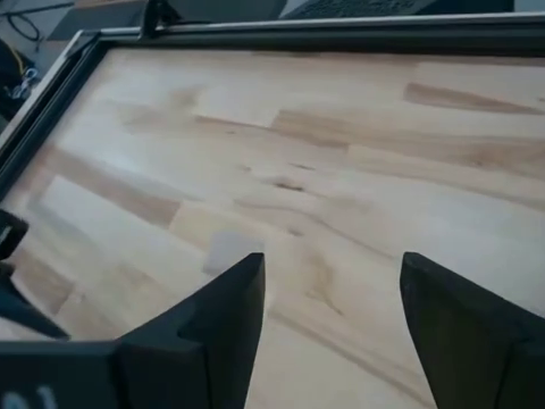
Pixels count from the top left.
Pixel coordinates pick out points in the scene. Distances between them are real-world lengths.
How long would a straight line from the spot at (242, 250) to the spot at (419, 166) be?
around 15.6 cm
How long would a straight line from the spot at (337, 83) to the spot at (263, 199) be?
around 12.8 cm
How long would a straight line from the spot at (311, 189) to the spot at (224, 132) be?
around 13.8 cm
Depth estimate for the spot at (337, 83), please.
around 34.2 cm
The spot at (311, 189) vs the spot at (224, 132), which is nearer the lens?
the spot at (311, 189)
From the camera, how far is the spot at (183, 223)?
around 36.5 cm
